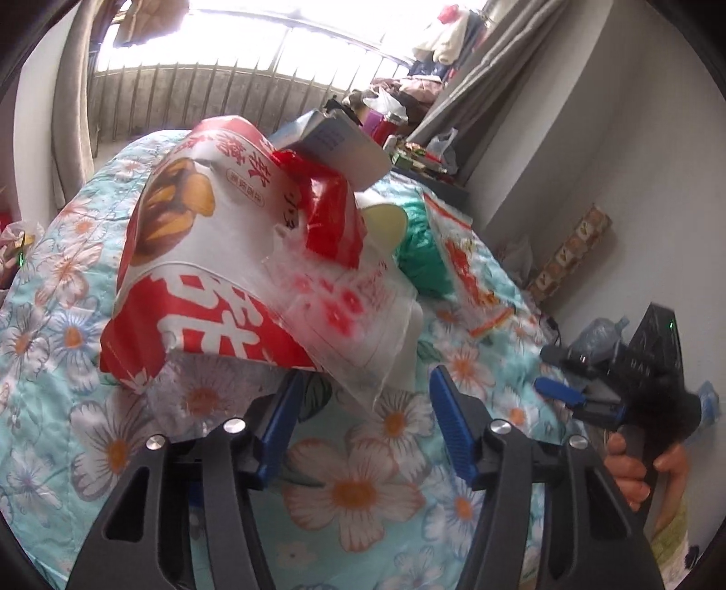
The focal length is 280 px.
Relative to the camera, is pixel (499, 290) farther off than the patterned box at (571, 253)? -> no
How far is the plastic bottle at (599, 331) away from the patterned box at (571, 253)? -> The distance is about 45.3 cm.
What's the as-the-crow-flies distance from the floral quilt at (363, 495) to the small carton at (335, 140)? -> approx 21.6 cm
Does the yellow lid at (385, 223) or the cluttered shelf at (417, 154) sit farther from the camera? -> The cluttered shelf, by depth.
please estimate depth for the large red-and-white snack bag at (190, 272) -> Somewhere near 7.3 cm.
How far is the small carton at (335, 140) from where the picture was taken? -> About 16.5 cm.
